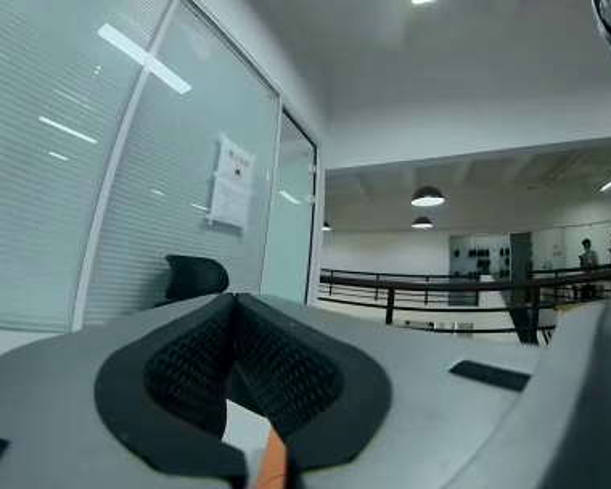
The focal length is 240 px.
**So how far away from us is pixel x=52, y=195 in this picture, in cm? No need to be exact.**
About 49 cm.

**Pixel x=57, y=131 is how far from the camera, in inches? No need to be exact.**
Pixel x=57, y=131 sits about 18 in away.

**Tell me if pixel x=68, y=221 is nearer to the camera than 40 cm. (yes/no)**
no

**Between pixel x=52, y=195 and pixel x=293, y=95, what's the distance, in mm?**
Close to 2261 mm.

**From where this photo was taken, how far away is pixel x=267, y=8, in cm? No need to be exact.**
The depth is 163 cm.

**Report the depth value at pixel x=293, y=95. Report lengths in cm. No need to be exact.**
Depth: 214 cm.

